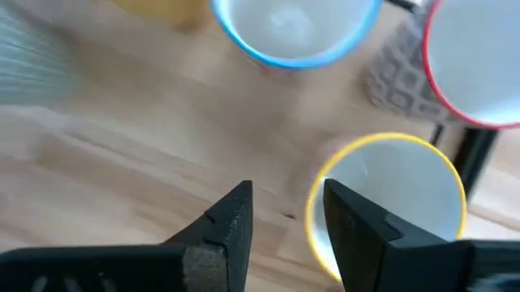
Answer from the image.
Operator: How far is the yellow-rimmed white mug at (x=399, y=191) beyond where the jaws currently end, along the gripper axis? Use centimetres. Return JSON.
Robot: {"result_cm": 2.1}
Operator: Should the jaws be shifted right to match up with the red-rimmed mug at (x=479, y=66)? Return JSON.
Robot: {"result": true}
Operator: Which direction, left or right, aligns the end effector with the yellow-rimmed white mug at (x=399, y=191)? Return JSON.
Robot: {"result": "right"}
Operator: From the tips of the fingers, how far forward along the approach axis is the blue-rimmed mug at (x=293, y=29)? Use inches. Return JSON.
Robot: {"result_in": 1.6}
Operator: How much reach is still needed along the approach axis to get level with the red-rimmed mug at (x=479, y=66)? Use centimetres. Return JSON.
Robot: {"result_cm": 3.8}
